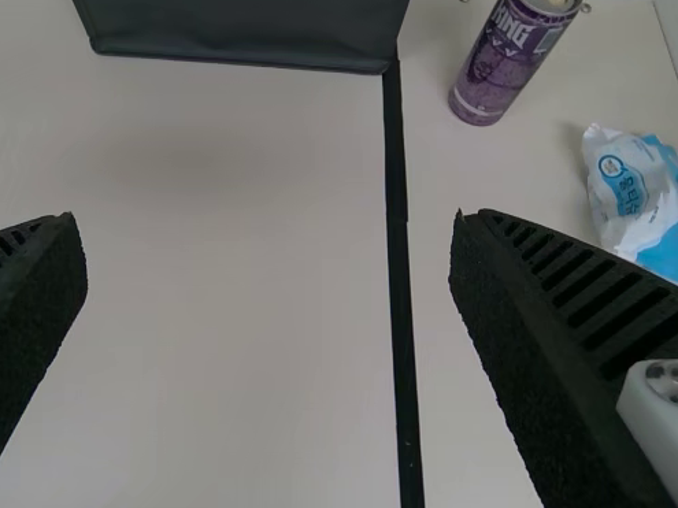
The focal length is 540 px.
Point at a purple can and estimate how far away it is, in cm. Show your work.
Pixel: (510, 49)
Edge pixels: (485, 23), (540, 64)
Size in the image = √((540 - 485)² + (64 - 23)²) = 69 px
Actual size ≈ 5.5 cm
Distance from the camera = focal length × actual size / size in the image = 540 × 5.5 / 69 = 43.0 cm
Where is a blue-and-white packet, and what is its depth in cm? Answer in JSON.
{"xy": [641, 200], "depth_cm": 44.5}
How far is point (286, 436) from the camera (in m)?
0.397
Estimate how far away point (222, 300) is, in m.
0.435
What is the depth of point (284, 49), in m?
0.521
